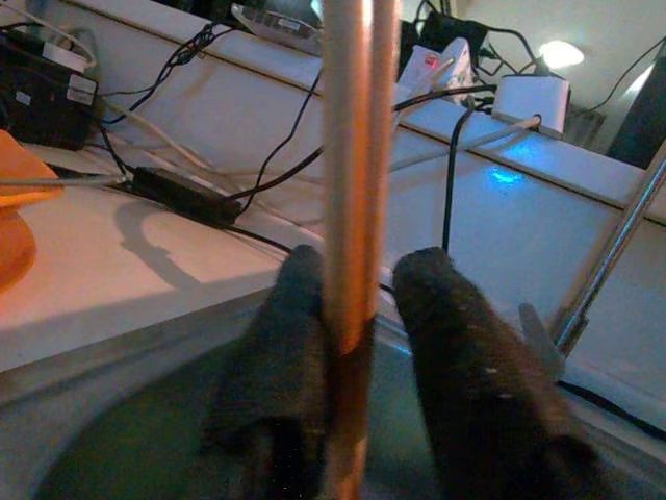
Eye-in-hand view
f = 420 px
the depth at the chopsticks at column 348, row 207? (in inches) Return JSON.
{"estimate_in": 2.8}
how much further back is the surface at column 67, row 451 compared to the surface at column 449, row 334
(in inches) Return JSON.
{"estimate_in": 3.9}
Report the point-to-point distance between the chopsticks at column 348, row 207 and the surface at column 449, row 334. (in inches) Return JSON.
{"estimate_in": 1.1}
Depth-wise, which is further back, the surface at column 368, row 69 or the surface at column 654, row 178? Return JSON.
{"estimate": "surface at column 654, row 178"}
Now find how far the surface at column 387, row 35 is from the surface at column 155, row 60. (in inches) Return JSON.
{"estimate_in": 25.0}
